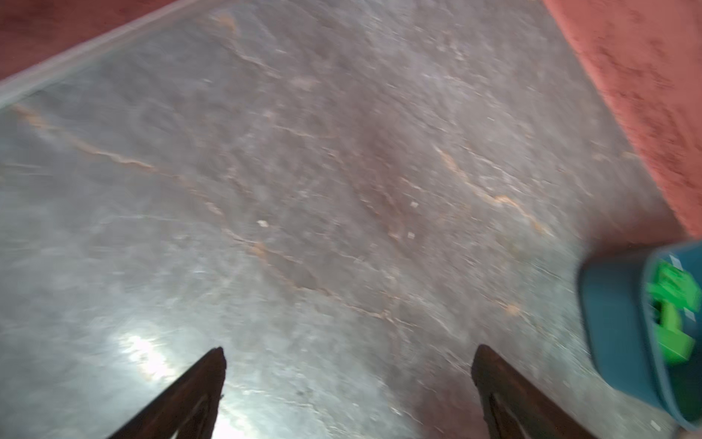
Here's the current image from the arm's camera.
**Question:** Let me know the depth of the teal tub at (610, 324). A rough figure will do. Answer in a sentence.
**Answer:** Measured from the camera, the teal tub at (610, 324) is 11 in away.

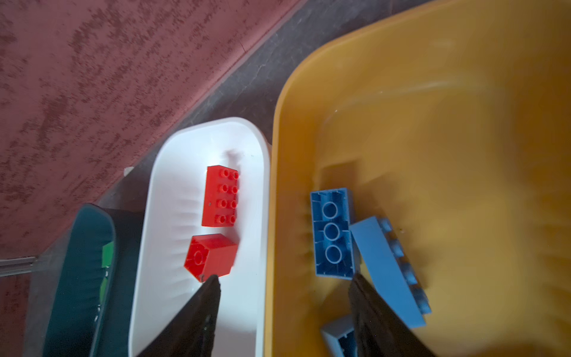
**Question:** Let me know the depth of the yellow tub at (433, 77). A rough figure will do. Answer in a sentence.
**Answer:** Measured from the camera, the yellow tub at (433, 77) is 6 in away.

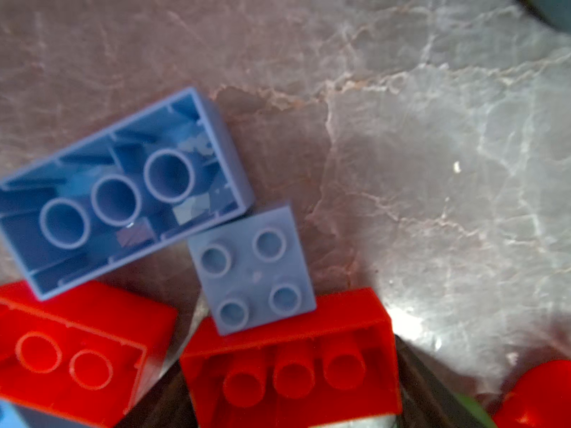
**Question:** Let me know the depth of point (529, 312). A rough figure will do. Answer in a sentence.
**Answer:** Measured from the camera, point (529, 312) is 4 in away.

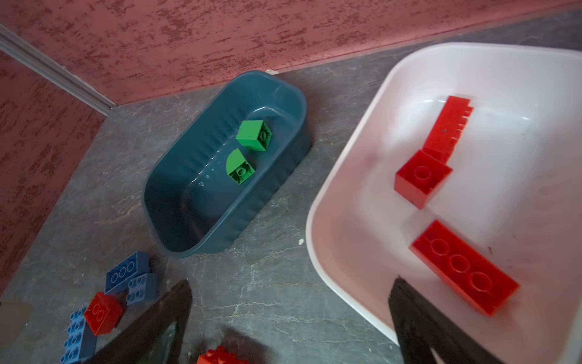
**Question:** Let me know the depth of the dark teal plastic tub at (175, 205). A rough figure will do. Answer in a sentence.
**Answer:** Measured from the camera, the dark teal plastic tub at (175, 205) is 13 in away.

